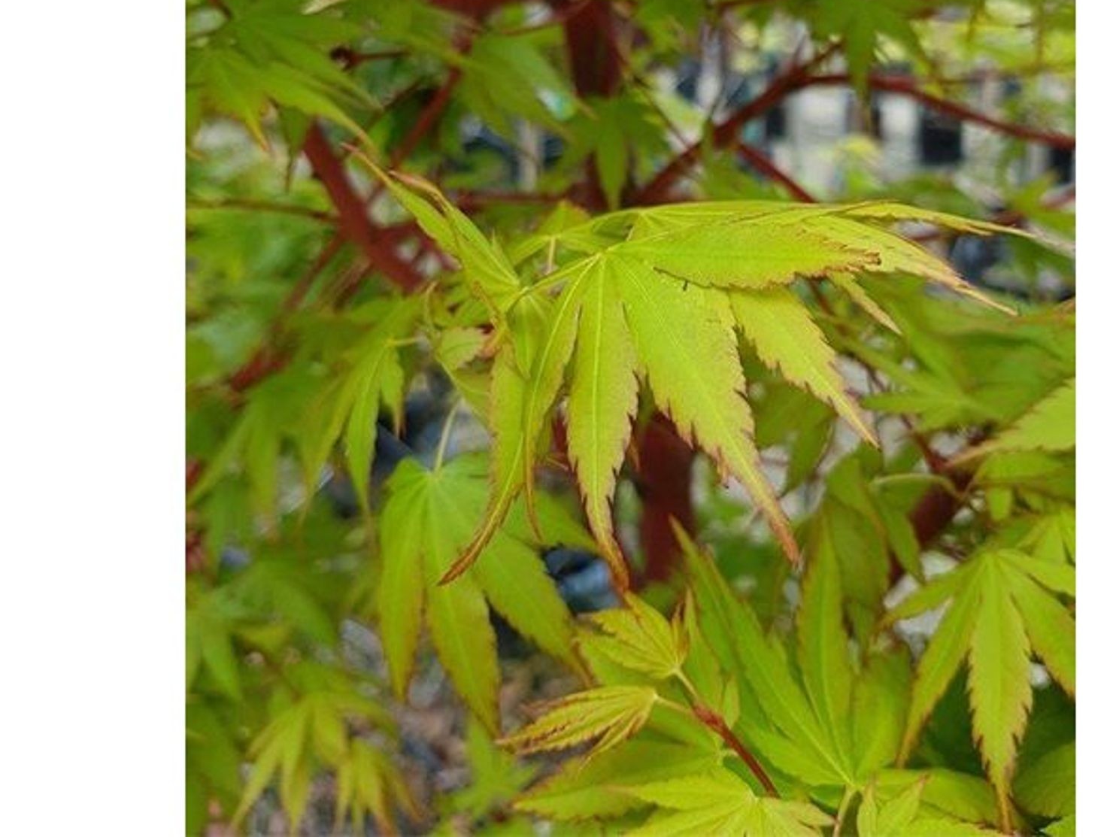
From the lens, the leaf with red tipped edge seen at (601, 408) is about 35.4 cm away.
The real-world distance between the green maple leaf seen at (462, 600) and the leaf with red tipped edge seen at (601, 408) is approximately 7.2 cm.
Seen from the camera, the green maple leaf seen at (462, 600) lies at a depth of 40.4 cm.
